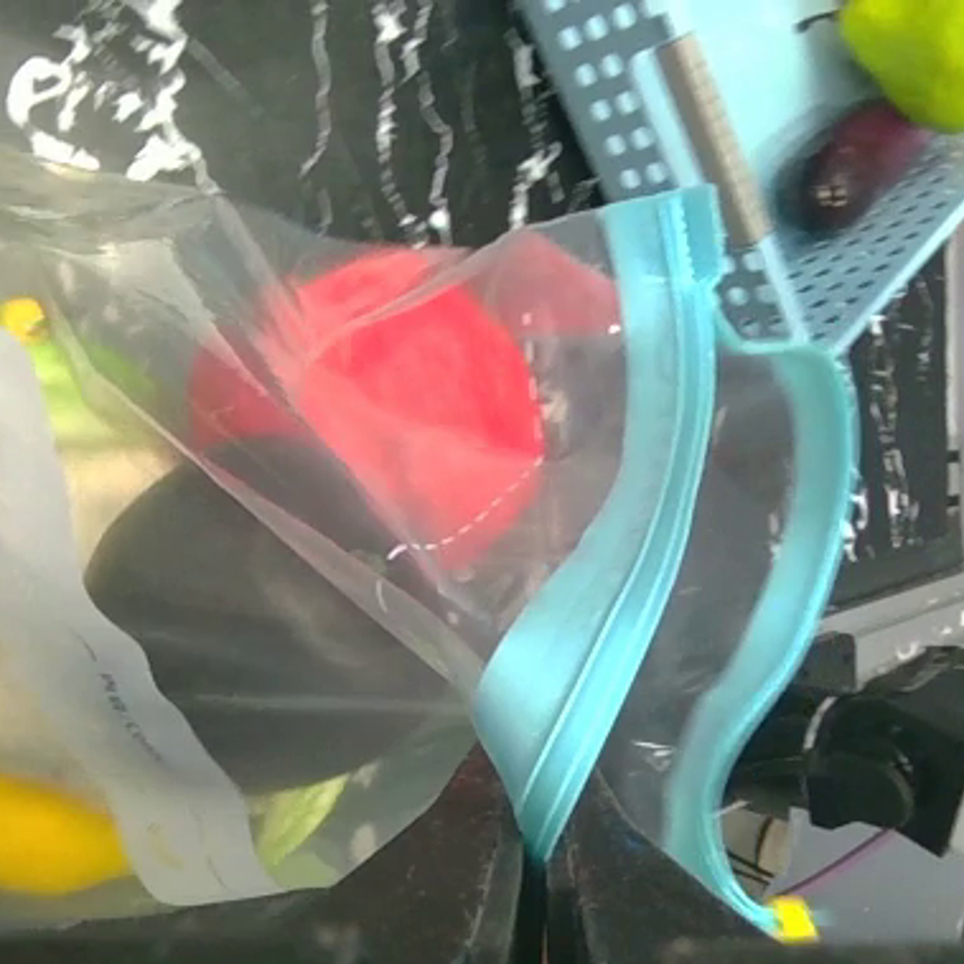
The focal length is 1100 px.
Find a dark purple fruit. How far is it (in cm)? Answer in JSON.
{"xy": [866, 151], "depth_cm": 53.8}
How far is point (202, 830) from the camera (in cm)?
19.7
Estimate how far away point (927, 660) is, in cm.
49.9
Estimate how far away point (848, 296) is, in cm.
49.5
